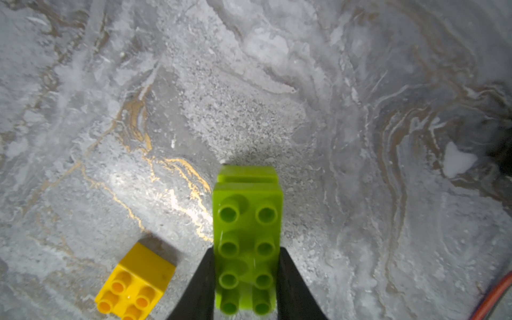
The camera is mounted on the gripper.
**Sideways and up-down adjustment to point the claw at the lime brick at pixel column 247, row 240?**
Move the gripper 0.1 cm left and 1.9 cm up.

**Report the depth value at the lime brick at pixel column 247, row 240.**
Looks like 8.3 cm.

